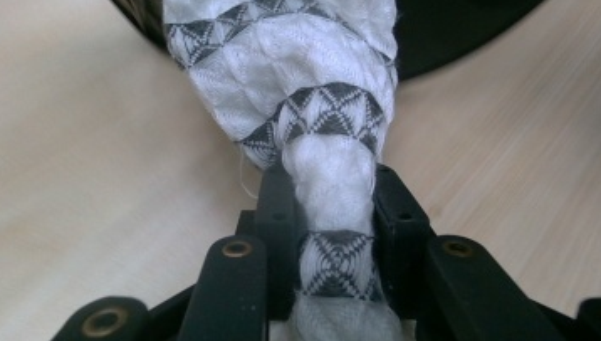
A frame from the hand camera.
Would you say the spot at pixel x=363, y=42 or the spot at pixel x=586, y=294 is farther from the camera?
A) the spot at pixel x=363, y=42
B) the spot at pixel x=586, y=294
B)
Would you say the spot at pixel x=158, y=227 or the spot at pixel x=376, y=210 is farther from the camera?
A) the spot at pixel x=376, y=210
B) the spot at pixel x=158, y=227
B)
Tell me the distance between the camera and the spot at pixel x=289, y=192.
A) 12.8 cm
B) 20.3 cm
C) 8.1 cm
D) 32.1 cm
C)
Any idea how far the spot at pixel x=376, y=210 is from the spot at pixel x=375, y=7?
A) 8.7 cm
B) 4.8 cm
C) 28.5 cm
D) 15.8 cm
B)
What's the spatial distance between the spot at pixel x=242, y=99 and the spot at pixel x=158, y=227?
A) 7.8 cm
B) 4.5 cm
A)
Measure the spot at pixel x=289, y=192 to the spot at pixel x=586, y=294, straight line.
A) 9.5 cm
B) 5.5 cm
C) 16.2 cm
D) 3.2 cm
C)
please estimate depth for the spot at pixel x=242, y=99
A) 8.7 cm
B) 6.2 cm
A)
